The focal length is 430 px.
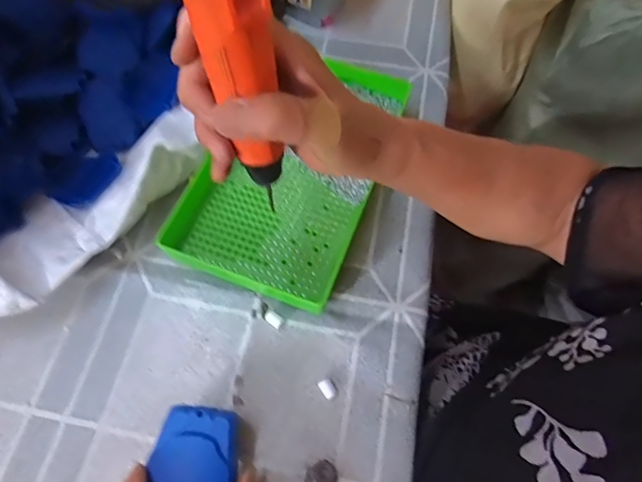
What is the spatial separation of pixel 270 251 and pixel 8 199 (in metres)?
0.23

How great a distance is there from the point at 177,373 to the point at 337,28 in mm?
403

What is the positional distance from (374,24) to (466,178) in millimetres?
286

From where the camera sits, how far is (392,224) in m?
0.39

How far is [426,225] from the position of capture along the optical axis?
390 millimetres

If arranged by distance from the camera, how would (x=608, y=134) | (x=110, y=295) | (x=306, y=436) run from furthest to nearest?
(x=608, y=134) → (x=110, y=295) → (x=306, y=436)

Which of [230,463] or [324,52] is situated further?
[324,52]

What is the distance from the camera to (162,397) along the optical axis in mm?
327

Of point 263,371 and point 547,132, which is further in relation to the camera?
point 547,132

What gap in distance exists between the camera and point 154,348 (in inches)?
13.54

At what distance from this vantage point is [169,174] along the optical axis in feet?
1.18

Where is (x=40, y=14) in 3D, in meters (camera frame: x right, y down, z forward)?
(-0.239, -0.193, 0.366)

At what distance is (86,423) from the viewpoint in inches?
12.59

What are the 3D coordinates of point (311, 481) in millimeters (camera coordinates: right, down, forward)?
(-7, 169, 301)

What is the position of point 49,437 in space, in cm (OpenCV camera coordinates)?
(-19.9, 14.4, 31.5)

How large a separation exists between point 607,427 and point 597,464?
0.02m

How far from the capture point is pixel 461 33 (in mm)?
498

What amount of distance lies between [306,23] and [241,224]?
26.1 cm

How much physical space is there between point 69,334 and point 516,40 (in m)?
0.54

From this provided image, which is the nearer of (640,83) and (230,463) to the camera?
(230,463)

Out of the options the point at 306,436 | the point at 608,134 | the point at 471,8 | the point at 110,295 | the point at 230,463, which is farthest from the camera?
the point at 608,134

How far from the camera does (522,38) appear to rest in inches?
19.13

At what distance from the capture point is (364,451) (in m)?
0.31
